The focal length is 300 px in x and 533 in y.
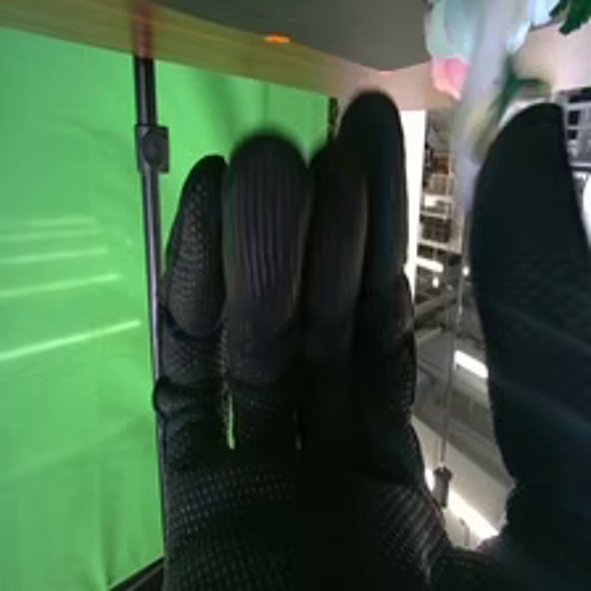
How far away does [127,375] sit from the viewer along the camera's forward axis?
105.7 centimetres

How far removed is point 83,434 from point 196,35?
1.04 m

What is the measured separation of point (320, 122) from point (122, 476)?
3.960 ft

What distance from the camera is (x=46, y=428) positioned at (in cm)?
92.3

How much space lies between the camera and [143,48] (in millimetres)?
285

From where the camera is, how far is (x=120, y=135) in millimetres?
957

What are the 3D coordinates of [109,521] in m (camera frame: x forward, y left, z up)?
(1.076, 0.688, -0.466)

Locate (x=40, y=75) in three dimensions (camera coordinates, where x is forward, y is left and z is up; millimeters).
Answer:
(820, 714, 341)

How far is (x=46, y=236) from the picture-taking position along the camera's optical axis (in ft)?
2.85

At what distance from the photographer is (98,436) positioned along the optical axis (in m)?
1.02

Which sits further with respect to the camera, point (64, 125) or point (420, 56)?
point (64, 125)

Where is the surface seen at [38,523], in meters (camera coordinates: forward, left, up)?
(0.943, 0.829, -0.412)

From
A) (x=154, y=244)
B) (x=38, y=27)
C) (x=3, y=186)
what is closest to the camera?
(x=38, y=27)

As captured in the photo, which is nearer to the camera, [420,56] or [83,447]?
[420,56]

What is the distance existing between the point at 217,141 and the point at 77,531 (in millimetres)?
926

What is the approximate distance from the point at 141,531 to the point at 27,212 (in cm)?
74.1

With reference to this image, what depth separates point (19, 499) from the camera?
0.91 meters

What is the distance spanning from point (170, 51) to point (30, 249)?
2.801ft

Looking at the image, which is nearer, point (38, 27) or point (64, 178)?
point (38, 27)

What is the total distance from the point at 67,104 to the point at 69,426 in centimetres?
56.7

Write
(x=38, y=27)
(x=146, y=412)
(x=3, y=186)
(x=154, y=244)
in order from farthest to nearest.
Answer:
(x=146, y=412) > (x=3, y=186) > (x=154, y=244) > (x=38, y=27)

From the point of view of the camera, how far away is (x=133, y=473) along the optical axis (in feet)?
3.64

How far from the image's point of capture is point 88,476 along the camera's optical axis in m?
1.01
